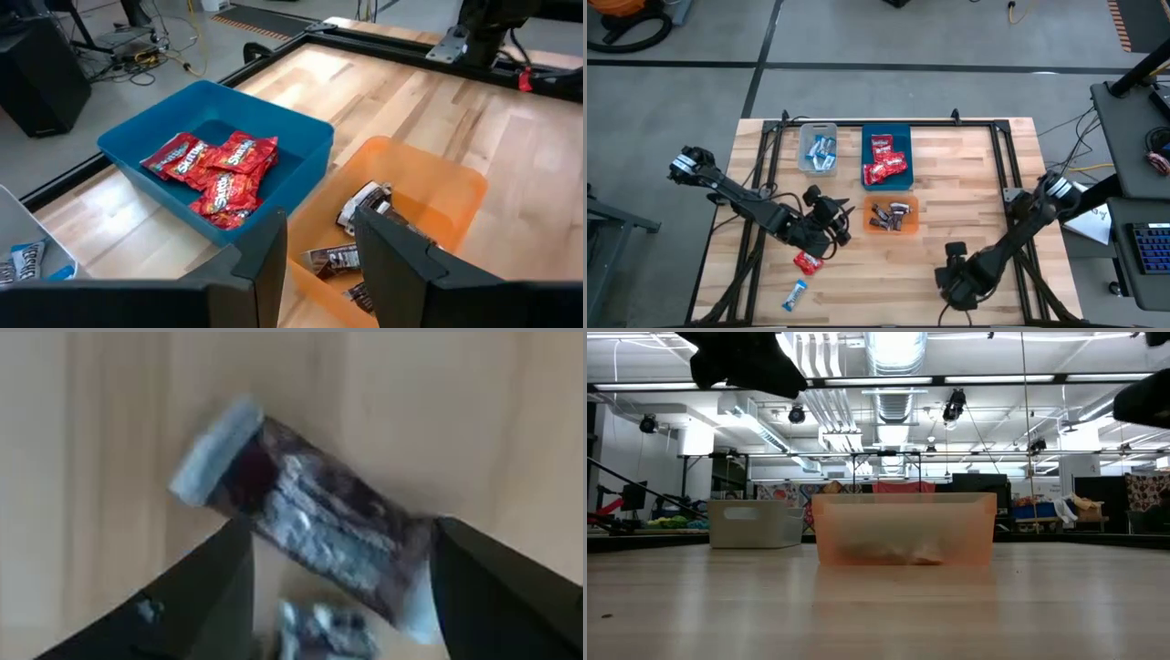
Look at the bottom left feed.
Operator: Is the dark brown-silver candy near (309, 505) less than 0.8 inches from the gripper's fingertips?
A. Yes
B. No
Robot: B.
